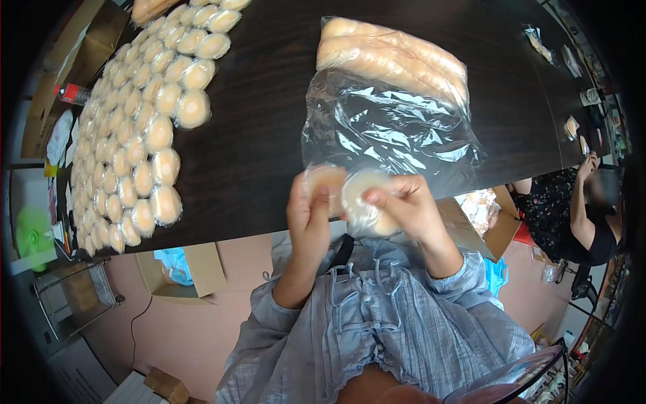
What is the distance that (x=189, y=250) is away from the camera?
0.889 metres

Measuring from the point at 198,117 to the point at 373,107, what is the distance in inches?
11.53

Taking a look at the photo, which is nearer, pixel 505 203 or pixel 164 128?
pixel 164 128

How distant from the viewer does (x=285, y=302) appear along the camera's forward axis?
0.915 ft

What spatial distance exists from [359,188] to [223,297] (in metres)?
1.207

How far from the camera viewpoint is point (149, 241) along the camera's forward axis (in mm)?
322

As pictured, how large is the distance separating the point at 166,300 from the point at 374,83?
189.3 cm

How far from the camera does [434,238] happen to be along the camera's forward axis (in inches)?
8.50

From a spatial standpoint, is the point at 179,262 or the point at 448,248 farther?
the point at 179,262

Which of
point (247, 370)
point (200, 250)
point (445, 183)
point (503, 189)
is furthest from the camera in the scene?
point (200, 250)

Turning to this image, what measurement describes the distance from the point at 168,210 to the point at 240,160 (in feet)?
0.528

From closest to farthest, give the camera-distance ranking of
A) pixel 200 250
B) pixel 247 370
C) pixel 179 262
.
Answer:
pixel 247 370, pixel 200 250, pixel 179 262

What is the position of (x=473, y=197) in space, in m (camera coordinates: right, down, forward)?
(0.668, -0.039, 0.739)

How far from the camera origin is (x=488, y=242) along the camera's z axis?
2.483 ft

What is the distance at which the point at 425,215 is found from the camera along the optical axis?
207 millimetres

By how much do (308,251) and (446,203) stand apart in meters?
0.717

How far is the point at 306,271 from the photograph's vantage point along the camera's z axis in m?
0.257

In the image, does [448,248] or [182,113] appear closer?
[448,248]

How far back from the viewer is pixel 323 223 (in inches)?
9.44

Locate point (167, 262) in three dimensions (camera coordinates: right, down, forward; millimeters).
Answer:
(-1024, 377, 1051)

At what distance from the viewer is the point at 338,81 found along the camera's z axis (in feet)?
0.972

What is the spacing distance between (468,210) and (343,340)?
0.827 m

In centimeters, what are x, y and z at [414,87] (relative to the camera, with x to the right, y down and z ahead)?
(15.9, -20.2, 28.7)
